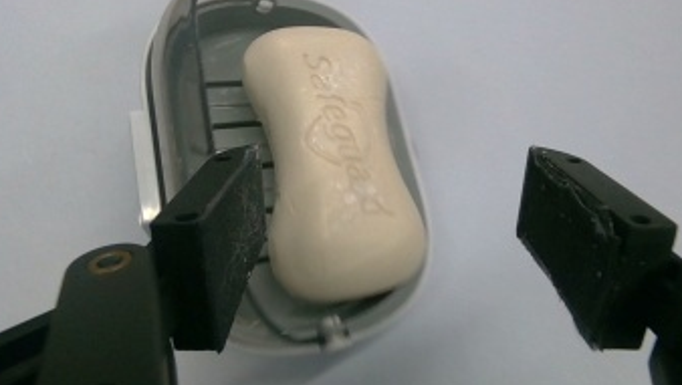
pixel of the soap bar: (335, 160)
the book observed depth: No book visible
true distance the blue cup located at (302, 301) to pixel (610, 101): Not in view
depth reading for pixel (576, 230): 8.4 centimeters
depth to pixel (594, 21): 22.6 centimeters
